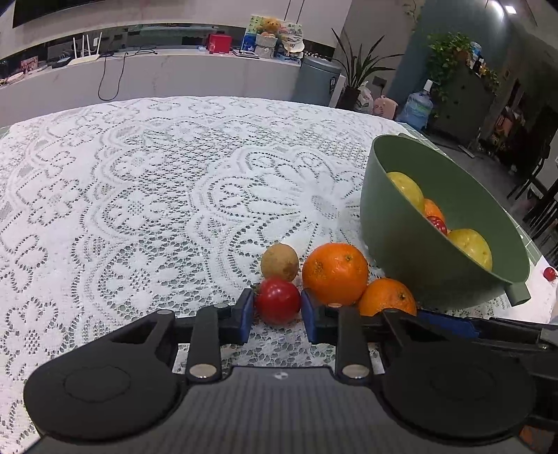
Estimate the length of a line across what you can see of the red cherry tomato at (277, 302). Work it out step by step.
Physical size ≈ 2.8 cm
Opposite edges: (275, 325), (280, 278)
Size in the image = sqrt((280 - 275)^2 + (325 - 278)^2) = 47 px
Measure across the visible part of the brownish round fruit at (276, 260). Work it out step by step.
Physical size ≈ 2.5 cm
Opposite edges: (261, 258), (298, 264)
Size in the image = sqrt((298 - 261)^2 + (264 - 258)^2) = 37 px
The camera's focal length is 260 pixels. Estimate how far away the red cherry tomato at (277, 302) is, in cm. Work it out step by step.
Distance = focal length * physical size / size in the image = 260 * 2.8 / 47 = 15.5 cm
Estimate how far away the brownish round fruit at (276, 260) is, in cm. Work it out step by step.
Distance = focal length * physical size / size in the image = 260 * 2.5 / 37 = 17.6 cm
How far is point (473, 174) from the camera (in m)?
2.009
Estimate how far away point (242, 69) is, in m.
1.354
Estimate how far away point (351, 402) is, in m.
0.049
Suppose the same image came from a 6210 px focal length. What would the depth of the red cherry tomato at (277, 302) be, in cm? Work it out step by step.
Distance = focal length * physical size / size in the image = 6210 * 2.8 / 47 = 370.0 cm
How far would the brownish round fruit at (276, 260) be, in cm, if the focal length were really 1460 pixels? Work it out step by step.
Distance = focal length * physical size / size in the image = 1460 * 2.5 / 37 = 98.6 cm
